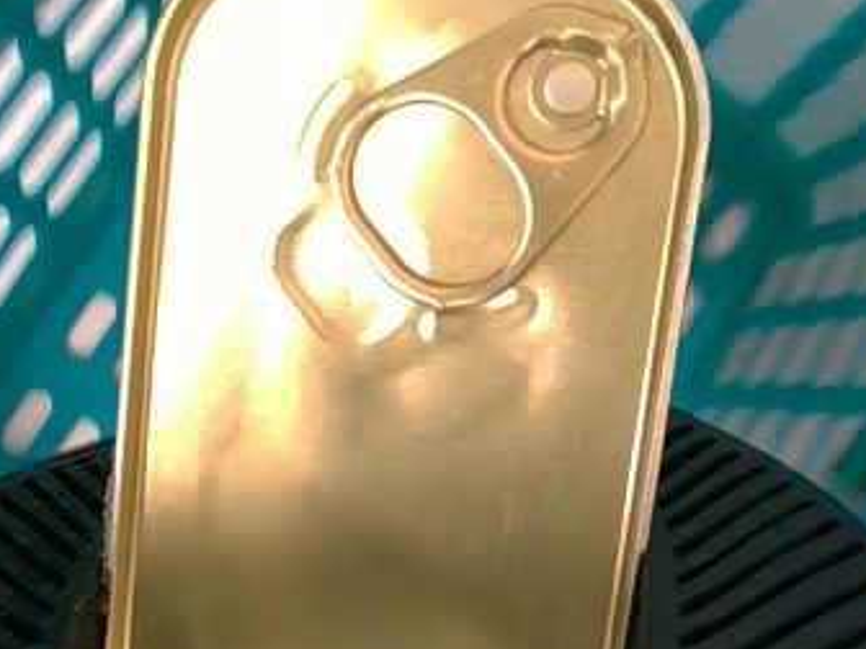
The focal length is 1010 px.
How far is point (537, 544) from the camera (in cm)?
9.9
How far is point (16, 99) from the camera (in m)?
0.26
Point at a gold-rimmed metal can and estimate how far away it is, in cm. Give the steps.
Pixel: (426, 132)
Edges: (124, 369), (661, 431)
Size in pixels = sqrt((661 - 124)^2 + (431 - 369)^2) = 541 px
True size: about 5.3 cm
Distance from the camera = focal length * true size / size in pixels = 1010 * 5.3 / 541 = 9.9 cm
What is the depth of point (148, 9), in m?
0.28
